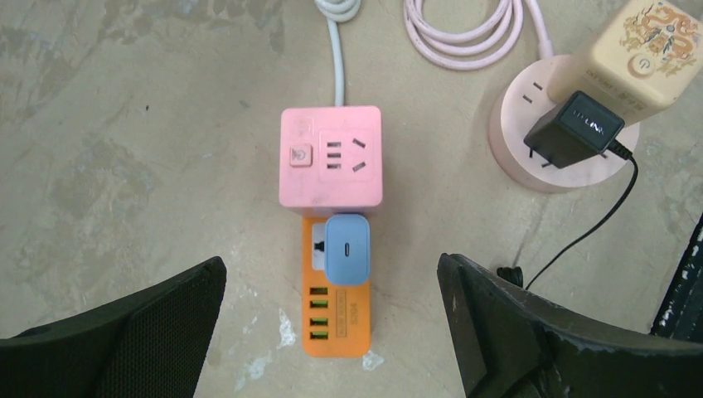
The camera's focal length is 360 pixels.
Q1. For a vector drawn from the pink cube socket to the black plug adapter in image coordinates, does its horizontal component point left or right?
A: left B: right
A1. B

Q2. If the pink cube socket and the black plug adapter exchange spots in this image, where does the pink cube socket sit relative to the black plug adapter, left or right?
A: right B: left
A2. A

